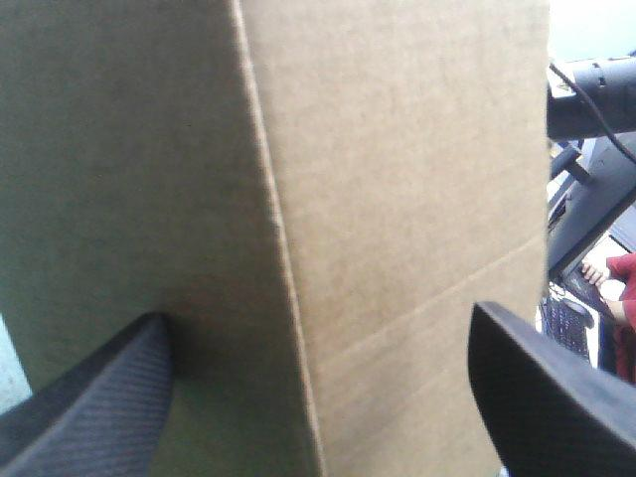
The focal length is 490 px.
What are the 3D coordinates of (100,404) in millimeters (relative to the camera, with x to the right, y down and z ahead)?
(-36, 33, 85)

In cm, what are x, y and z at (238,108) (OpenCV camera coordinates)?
(-1.4, -1.9, 9.1)

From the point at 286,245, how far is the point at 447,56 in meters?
0.071

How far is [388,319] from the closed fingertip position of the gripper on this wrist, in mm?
19

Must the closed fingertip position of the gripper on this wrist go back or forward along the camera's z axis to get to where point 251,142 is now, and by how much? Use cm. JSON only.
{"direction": "back", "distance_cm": 2.8}

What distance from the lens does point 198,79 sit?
0.306 feet

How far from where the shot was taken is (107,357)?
94 millimetres

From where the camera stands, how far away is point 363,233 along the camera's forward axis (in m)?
0.116

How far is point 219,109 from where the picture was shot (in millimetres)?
93

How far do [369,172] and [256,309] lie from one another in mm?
41

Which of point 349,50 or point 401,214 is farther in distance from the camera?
point 401,214

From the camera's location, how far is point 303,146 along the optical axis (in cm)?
10.0

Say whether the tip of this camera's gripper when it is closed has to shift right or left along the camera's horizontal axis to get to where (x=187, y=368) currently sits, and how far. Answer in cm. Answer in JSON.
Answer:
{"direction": "left", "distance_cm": 3.4}

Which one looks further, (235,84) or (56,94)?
(56,94)

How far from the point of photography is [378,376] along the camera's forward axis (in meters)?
0.127

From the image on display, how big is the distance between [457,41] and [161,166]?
0.278 feet

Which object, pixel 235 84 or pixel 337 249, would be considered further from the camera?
pixel 337 249

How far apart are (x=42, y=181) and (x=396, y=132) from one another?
95 millimetres

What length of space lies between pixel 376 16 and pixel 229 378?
0.297 ft

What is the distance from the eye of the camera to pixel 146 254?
0.390ft

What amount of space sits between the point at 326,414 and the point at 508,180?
0.097 meters

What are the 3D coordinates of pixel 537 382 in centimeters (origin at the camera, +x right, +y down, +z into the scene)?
(3.9, 3.0, 8.8)

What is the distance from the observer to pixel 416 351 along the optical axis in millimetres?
138

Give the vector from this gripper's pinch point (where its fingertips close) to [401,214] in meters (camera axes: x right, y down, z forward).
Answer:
(0.021, -0.031, 0.006)

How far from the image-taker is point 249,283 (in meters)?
0.104
